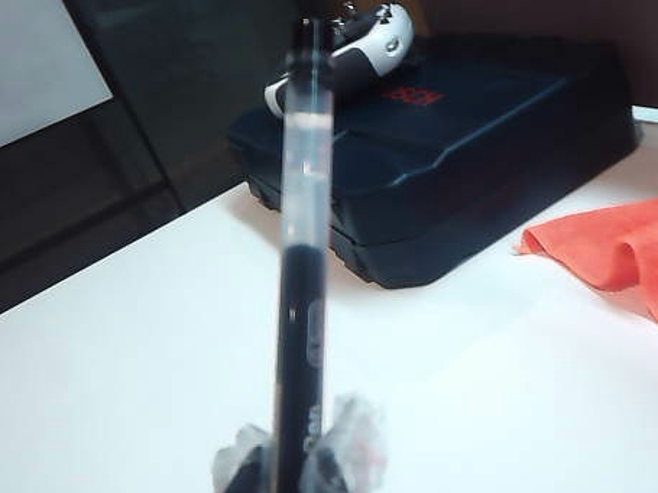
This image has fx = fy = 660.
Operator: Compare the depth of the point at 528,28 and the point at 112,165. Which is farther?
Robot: The point at 112,165
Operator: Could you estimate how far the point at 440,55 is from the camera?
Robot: About 0.67 m
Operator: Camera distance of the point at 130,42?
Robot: About 2.47 m
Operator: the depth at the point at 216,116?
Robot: About 2.71 m
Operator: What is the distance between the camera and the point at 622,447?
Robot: About 0.32 m
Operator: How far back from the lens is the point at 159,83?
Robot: About 2.56 m
